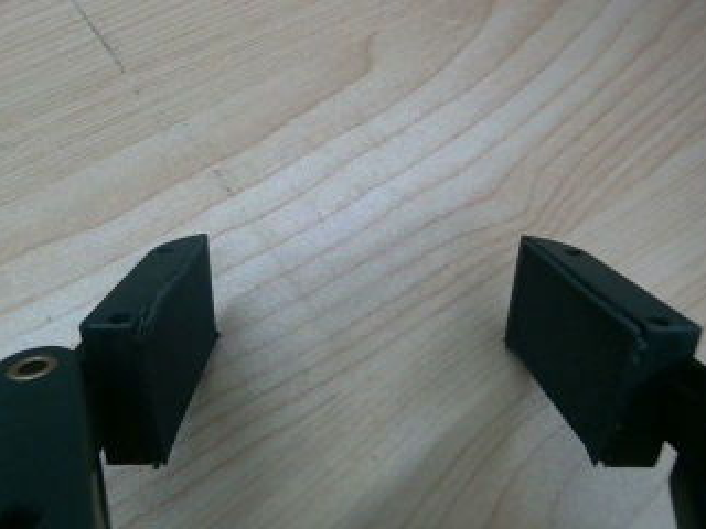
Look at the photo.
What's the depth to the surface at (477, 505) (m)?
Around 0.091 m.

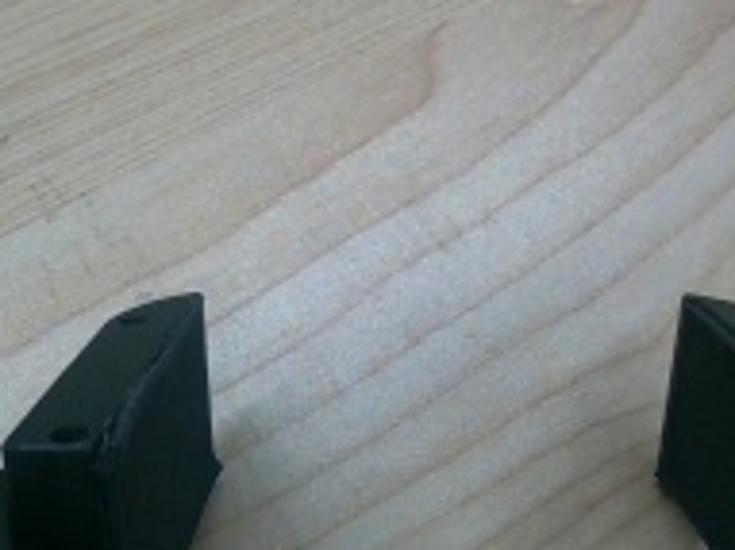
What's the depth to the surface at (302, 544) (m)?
Around 0.100 m.

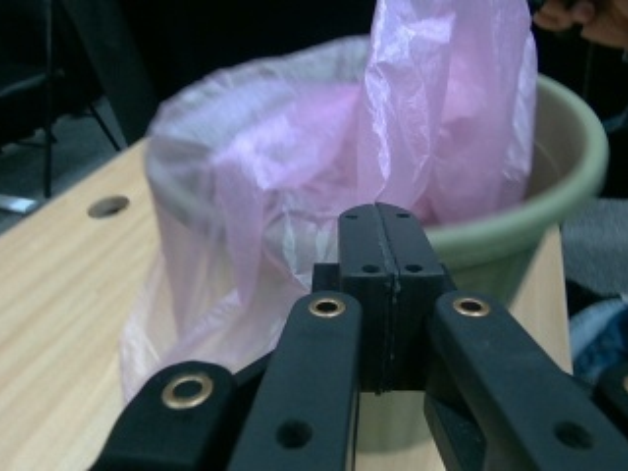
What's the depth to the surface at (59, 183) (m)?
Around 1.938 m.

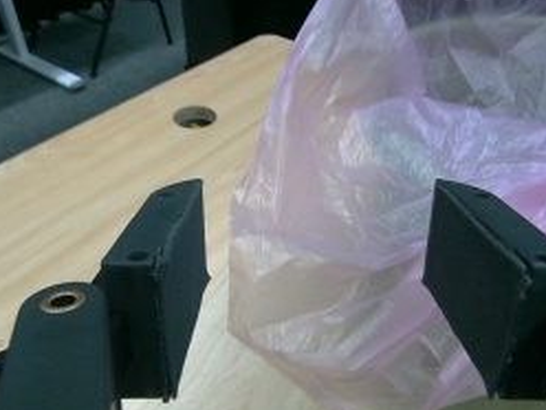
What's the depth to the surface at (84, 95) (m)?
Around 1.839 m.

